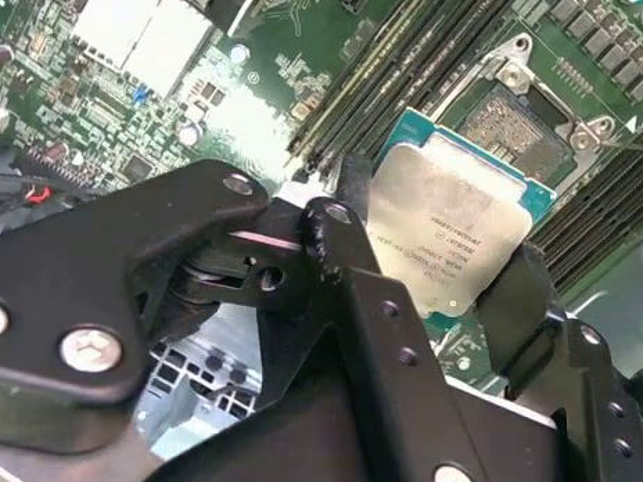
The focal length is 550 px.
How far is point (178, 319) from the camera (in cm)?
9.5
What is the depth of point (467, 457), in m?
0.066
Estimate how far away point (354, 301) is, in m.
0.083
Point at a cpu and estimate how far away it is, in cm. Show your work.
Position in the image: (456, 222)
Edge pixels: (370, 184), (505, 264)
Size in pixels = sqrt((505 - 370)^2 + (264 - 184)^2) = 157 px
Physical size: about 4.2 cm
Depth = focal length * physical size / size in pixels = 550 * 4.2 / 157 = 14.7 cm
